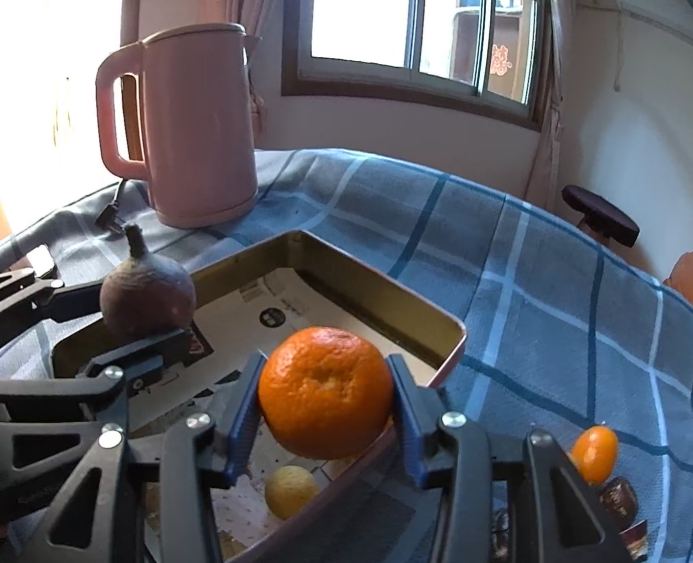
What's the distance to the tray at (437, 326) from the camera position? Depth: 0.175 meters.
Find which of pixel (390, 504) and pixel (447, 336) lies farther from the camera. Pixel (447, 336) is more distant.
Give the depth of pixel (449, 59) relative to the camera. The camera is 1.237 meters from pixel (449, 59).
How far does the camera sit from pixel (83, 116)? I'd estimate 0.618 meters.
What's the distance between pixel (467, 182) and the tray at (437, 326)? Approximately 0.227 meters.
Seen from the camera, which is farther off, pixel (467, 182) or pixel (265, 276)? Pixel (467, 182) is the more distant one.
